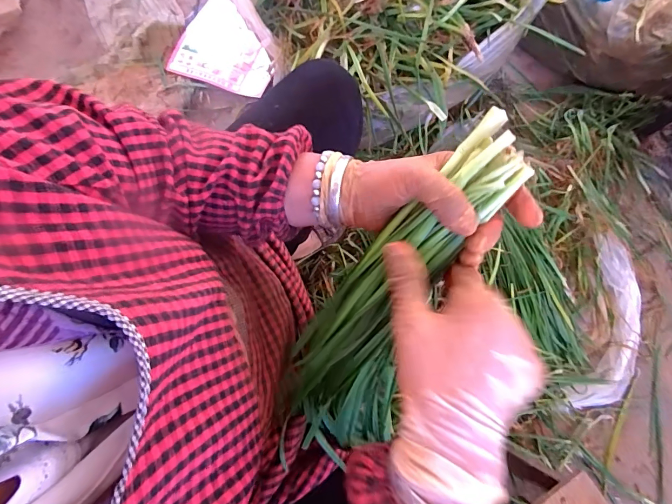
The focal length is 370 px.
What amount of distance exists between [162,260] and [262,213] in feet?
0.303

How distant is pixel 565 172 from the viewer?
896mm

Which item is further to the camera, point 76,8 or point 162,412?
point 76,8

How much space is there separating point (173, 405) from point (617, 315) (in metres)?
0.975

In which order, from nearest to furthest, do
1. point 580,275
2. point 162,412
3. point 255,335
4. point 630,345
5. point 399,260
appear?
1. point 162,412
2. point 399,260
3. point 255,335
4. point 630,345
5. point 580,275

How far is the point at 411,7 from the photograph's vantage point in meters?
0.604

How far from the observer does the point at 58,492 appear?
17.1cm

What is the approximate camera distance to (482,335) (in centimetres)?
22.7

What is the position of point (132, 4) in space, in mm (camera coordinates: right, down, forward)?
(-605, -736, 1101)

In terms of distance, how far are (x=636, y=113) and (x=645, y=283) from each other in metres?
0.470

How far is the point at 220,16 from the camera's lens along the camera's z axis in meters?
1.078

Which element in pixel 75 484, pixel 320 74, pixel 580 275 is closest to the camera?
pixel 75 484

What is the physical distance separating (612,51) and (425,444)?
1.066 m

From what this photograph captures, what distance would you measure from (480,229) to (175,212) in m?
0.247

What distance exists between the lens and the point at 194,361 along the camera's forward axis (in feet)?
0.810

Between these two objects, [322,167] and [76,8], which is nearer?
[322,167]

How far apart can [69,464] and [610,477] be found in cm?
103.1

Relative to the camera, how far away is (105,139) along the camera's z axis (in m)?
0.266

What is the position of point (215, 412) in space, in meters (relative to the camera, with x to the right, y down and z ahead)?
(-0.080, 0.106, 0.246)

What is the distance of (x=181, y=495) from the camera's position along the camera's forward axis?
209 mm

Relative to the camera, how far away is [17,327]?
0.163 meters

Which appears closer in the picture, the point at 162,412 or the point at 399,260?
the point at 162,412

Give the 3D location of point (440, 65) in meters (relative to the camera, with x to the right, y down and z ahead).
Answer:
(0.174, -0.310, 0.616)
